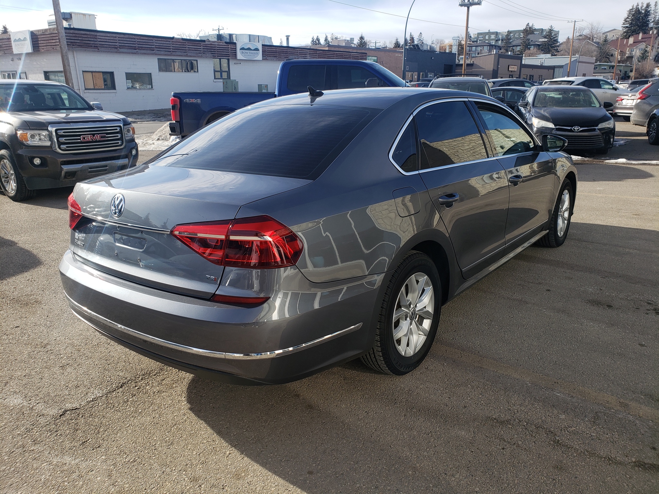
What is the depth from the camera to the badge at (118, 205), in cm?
214.8
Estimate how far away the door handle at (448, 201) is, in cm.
265.6
